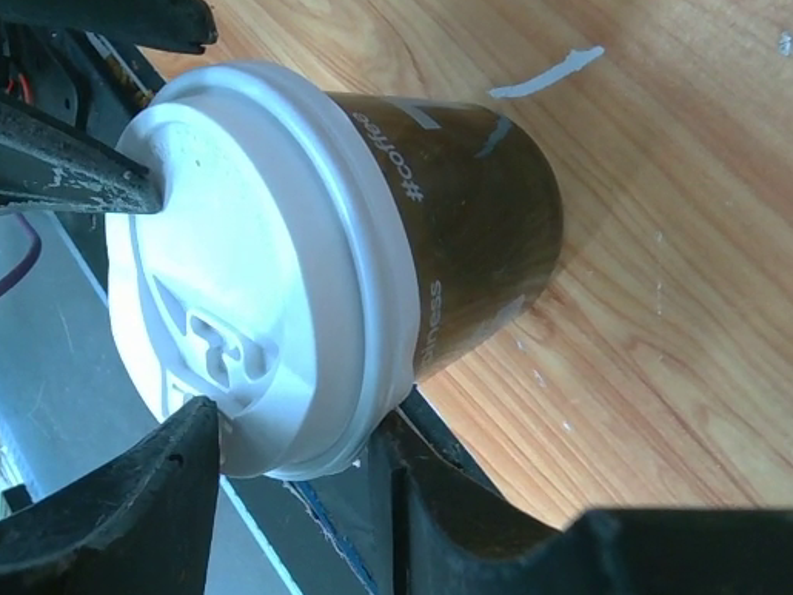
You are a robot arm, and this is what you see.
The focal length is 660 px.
* **the white lid approach depth from fingertips (cm):** 0.7
* **the cup seen at (348, 244) distance to camera (cm):** 11.4
* **L/R of the cup seen at (348, 244) w.r.t. gripper:** right
* **lateral move to align with the white lid (cm):** left 1.0
